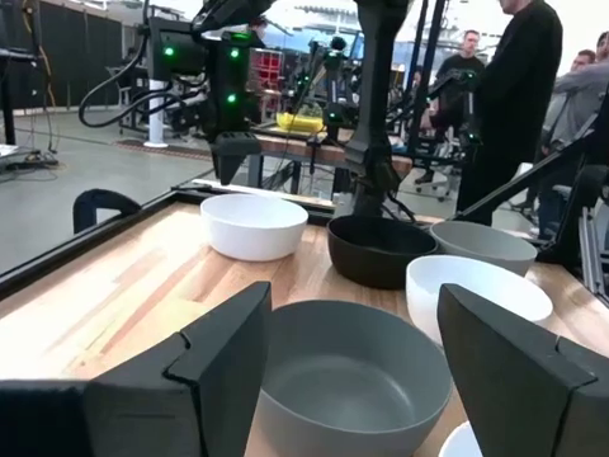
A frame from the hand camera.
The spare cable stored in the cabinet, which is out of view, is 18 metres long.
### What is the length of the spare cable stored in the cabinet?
The spare cable is stated to be 18 metres long.

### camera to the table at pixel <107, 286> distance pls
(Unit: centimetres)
around 47.1 centimeters

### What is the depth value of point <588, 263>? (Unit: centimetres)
around 65.6 centimeters

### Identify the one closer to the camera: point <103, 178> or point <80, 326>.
point <80, 326>

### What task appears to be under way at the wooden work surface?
Robotic handling of bowls

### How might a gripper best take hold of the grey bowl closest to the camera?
Pinch its rim gently

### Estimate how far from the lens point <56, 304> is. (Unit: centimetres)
around 42.7 centimeters

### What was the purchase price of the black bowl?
The price of the black bowl cannot be determined from the photo.

